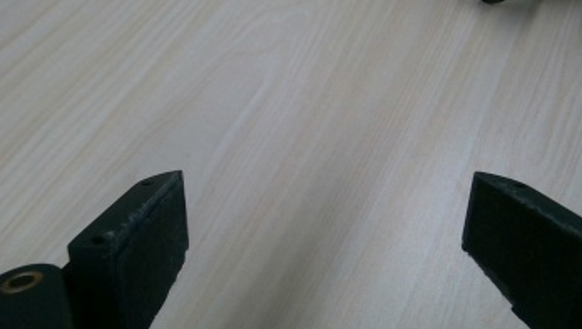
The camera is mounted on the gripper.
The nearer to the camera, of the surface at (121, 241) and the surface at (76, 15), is the surface at (121, 241).
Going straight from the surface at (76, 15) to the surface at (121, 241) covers 21.1 cm.
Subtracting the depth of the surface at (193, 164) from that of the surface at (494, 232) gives -10.6 cm.
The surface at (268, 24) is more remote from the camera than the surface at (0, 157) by 4.0 cm.
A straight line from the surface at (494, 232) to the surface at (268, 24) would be 18.5 cm long.
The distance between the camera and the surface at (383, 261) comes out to 18.0 cm.
